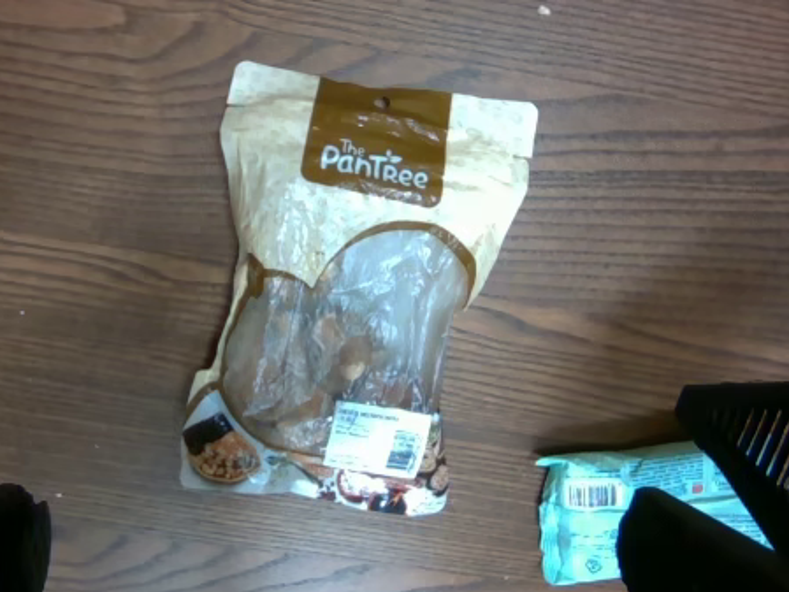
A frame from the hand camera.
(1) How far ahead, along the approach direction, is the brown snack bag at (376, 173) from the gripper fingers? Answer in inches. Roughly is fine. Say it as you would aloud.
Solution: Eight inches.
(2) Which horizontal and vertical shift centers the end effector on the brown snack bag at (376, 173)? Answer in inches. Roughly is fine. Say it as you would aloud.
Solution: One inch to the right, one inch up.
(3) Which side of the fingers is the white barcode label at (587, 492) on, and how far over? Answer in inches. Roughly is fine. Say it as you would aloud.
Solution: Six inches to the right.
